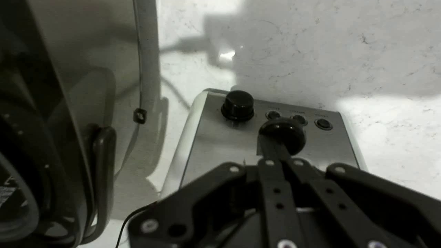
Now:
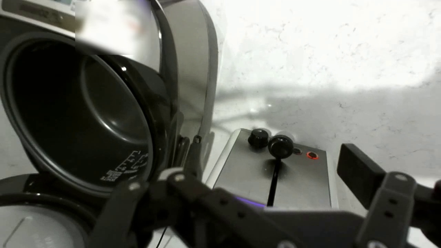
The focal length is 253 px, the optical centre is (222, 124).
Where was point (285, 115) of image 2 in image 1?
[275, 63]
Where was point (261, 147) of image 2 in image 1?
[244, 120]
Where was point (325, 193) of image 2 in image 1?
hidden
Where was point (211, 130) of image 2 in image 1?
[163, 94]
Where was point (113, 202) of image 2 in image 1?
on the gripper
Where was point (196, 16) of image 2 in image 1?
out of view
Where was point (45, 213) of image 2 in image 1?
out of view
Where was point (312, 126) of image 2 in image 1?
[316, 77]
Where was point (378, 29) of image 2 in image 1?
out of view
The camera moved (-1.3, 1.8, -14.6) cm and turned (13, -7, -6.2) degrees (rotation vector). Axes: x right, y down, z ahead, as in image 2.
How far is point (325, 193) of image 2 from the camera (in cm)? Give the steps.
In image 1: hidden, so can't triangulate
Depth ≈ 29.2 cm
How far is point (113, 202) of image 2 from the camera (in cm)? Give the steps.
In image 1: it moves with the camera, so can't triangulate
Depth ≈ 9.7 cm
